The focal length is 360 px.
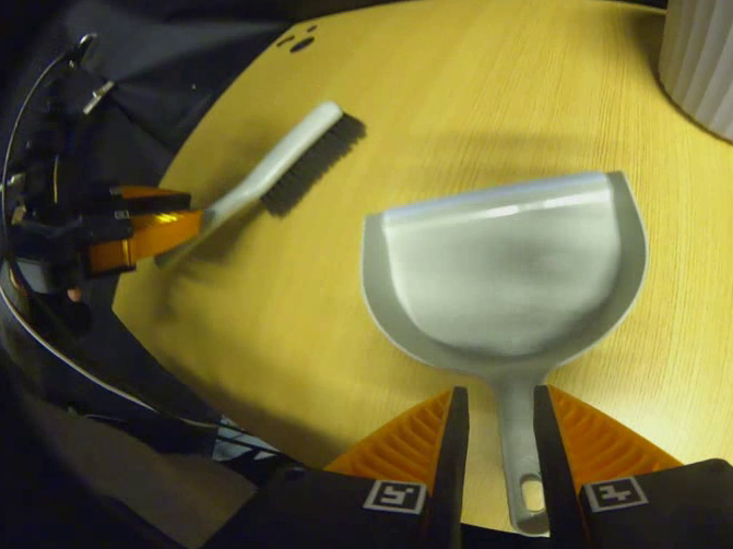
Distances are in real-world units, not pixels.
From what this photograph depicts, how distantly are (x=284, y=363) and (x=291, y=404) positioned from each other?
4.1 cm

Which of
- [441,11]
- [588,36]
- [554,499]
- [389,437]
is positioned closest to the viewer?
[554,499]

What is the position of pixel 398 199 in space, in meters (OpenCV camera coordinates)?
(0.025, -0.071, 0.288)

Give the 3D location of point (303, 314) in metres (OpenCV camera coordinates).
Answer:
(-0.058, 0.040, 0.305)

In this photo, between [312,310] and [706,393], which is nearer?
[706,393]

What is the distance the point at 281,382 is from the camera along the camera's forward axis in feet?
0.99

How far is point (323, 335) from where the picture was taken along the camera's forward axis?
0.949 feet

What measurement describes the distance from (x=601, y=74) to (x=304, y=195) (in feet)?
1.07

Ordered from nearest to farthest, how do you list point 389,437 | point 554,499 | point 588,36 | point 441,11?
point 554,499 → point 389,437 → point 588,36 → point 441,11

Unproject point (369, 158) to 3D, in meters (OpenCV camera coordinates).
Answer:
(-0.002, -0.122, 0.316)

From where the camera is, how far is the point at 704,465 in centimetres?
4.7

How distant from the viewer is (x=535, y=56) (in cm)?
26.5

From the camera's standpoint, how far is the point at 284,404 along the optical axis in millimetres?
296

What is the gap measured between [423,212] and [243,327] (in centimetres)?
22.3

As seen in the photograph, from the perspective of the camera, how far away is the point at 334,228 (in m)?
0.31

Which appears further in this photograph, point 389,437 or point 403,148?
point 403,148

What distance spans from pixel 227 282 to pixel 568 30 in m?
0.50

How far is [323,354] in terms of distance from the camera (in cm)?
28.6

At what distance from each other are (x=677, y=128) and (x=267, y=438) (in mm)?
498

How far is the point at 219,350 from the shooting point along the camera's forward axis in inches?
13.68

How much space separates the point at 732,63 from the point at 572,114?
154mm

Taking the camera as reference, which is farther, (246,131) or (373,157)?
(246,131)

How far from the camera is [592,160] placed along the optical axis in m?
0.21
